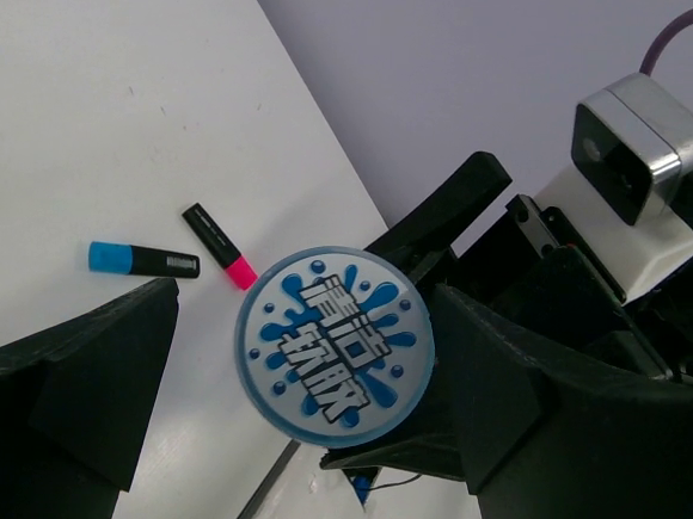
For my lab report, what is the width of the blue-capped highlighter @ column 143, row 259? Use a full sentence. The width across the blue-capped highlighter @ column 143, row 259 works out to 2.7 cm.
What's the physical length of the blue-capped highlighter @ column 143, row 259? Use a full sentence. Physically, the blue-capped highlighter @ column 143, row 259 is about 10.5 cm in length.
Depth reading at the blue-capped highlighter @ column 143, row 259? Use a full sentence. The image puts the blue-capped highlighter @ column 143, row 259 at a depth of 42.3 cm.
